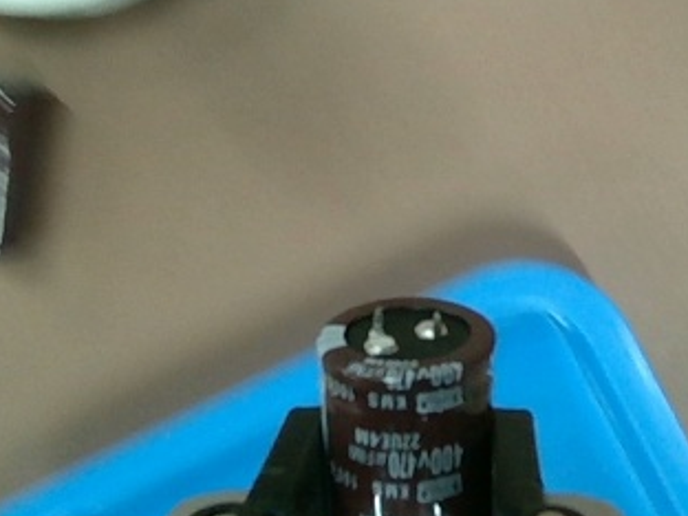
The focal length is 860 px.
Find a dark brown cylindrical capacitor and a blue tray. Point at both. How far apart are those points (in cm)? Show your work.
Dark brown cylindrical capacitor: at (406, 375), depth ~ 13.4 cm
Blue tray: at (570, 364), depth ~ 30.4 cm
Difference in the image plane ~ 6.0 cm
Depth difference = 30.4 - 13.4 = 17.0 cm
Straight-line distance = sqrt(difference in the image plane**2 + depth difference**2) = sqrt(6.0**2 + 17.0**2) = 18.0 cm
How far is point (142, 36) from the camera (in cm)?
30.8
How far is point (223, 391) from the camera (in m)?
0.320
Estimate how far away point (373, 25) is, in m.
0.300
